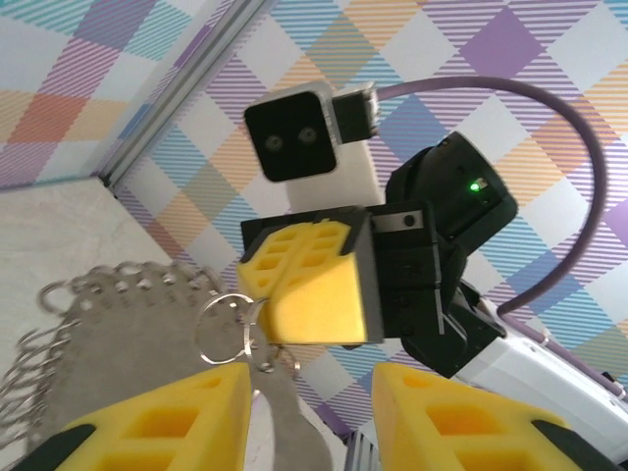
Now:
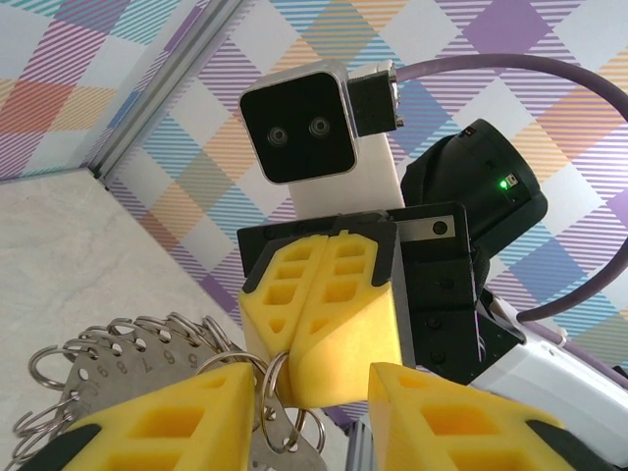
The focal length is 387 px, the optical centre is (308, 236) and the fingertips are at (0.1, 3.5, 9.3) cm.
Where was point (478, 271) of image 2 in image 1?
[455, 264]
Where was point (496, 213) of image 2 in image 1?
[471, 214]
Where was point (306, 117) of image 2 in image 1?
[297, 127]
